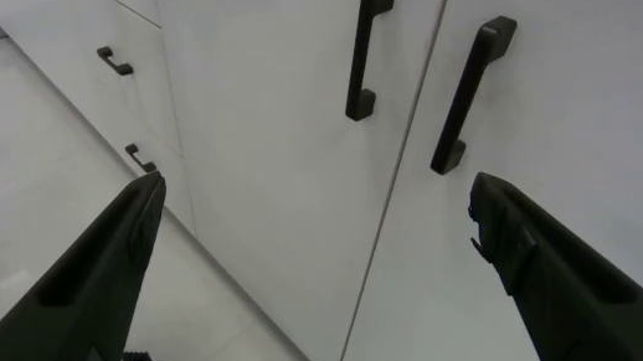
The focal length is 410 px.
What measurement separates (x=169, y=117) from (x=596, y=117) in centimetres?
58.0

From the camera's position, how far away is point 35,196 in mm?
988

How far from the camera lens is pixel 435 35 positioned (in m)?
0.259

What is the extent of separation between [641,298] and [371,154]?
0.906 ft

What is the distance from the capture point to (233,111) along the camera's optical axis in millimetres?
497

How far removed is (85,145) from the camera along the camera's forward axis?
114.4 centimetres

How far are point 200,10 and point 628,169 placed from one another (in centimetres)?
42.1

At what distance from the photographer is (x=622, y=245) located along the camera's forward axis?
229mm

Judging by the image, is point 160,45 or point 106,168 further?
point 106,168

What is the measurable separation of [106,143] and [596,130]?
4.041 ft

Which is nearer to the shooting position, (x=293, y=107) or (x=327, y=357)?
(x=293, y=107)

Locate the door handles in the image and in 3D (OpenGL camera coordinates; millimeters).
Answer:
[361,53], at (27, 87, -282)

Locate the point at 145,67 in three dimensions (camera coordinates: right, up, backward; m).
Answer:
(-0.278, 0.178, -0.623)

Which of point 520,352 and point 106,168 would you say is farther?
point 106,168

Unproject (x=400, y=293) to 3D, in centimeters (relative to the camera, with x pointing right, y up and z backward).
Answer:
(7.7, -11.2, -40.2)

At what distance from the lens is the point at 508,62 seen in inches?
9.22

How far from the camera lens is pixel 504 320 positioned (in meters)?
0.316

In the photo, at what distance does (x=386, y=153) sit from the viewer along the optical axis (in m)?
0.334
